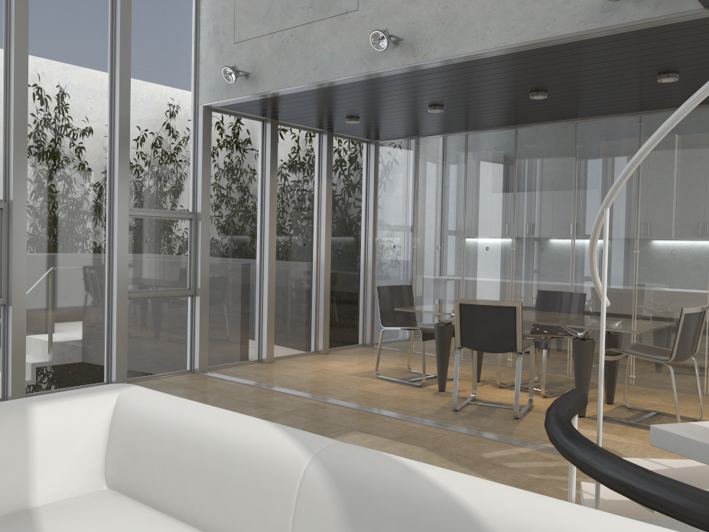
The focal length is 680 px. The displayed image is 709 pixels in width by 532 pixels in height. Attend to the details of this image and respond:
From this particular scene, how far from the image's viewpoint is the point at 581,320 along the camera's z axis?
5.66 meters

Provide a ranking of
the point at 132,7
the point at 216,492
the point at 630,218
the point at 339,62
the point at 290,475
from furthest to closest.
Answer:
the point at 630,218
the point at 132,7
the point at 339,62
the point at 216,492
the point at 290,475

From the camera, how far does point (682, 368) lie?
6.47 meters

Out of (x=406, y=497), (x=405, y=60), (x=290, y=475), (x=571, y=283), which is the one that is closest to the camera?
(x=406, y=497)

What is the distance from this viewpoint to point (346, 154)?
8.59 meters

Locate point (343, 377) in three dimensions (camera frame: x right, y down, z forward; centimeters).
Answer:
(-11, 112, 678)

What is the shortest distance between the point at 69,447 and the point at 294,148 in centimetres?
575

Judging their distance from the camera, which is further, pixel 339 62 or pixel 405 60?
pixel 339 62

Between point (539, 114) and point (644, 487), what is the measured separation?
553cm

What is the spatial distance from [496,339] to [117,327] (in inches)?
132

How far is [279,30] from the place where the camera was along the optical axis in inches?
237

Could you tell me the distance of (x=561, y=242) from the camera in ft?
23.8

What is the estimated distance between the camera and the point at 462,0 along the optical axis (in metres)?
4.81

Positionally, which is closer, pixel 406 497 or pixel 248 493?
pixel 406 497

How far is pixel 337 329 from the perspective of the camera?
338 inches

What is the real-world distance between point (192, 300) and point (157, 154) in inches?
58.4

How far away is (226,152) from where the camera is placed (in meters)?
7.13

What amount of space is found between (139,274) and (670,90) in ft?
16.4

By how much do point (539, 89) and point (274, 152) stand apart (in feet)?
9.87

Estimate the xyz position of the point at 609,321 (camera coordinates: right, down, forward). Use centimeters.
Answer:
(213, 46, 565)

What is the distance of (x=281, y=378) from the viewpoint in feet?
21.9

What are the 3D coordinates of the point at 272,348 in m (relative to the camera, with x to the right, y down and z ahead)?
(-0.91, 0.92, 7.58)

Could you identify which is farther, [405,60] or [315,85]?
[315,85]
